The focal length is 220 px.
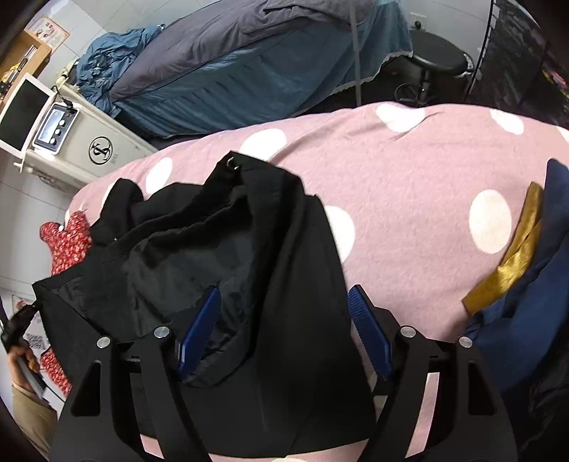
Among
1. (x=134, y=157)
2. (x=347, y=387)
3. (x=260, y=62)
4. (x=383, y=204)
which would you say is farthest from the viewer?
(x=134, y=157)

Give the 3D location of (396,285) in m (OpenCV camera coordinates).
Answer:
(0.115, 0.055, 0.197)

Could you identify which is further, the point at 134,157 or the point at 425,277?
the point at 134,157

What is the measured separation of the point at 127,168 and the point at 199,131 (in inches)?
38.51

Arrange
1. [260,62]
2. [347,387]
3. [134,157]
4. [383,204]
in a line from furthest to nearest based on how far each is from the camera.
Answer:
[134,157], [260,62], [383,204], [347,387]

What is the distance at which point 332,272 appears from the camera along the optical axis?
21.1 cm

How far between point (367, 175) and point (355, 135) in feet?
0.189

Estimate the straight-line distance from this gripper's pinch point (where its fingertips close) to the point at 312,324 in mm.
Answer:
89

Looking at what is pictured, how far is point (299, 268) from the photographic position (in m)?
0.216

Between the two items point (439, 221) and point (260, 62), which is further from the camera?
point (260, 62)

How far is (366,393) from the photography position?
0.520ft

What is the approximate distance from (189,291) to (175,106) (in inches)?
47.87

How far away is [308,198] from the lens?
0.792ft

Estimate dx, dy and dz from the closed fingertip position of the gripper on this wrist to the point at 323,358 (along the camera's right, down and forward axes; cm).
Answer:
(3.6, 8.5, 5.2)

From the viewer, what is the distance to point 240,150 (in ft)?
0.970

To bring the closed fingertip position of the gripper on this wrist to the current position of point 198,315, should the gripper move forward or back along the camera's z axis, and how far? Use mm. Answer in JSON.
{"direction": "back", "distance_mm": 45}

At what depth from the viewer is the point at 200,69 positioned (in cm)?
65.3

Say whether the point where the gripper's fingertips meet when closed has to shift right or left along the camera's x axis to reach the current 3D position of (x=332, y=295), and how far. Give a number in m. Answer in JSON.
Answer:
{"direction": "right", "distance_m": 0.046}

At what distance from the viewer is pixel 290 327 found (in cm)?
19.7

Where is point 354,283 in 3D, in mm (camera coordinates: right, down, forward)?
(72, 53, 211)

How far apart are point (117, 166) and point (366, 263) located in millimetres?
1201

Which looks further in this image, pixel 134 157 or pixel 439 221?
pixel 134 157

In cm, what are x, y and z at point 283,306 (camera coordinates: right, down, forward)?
(0.0, 7.3, 20.4)

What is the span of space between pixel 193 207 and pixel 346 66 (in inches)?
26.35

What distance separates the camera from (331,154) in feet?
0.819

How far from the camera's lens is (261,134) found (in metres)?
0.298

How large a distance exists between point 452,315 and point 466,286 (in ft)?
0.114
